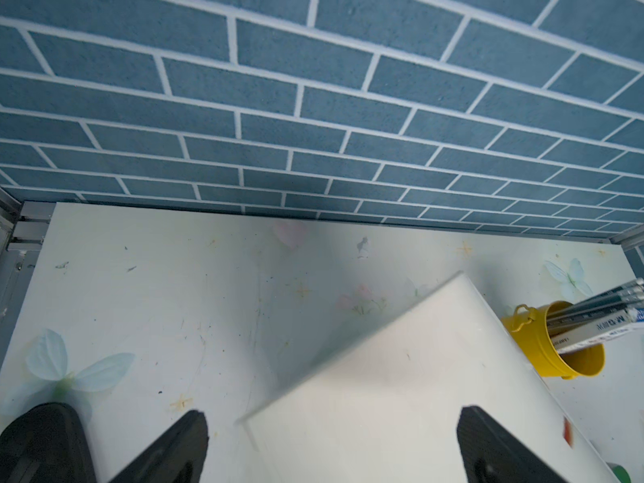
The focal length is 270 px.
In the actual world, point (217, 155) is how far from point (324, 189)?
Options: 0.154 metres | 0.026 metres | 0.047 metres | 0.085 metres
0.154 metres
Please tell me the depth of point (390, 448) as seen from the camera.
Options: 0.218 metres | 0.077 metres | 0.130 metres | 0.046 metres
0.130 metres
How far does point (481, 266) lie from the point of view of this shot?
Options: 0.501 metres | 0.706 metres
0.501 metres
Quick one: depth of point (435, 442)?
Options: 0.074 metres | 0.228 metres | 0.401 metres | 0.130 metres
0.130 metres
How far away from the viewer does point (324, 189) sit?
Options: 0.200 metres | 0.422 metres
0.422 metres
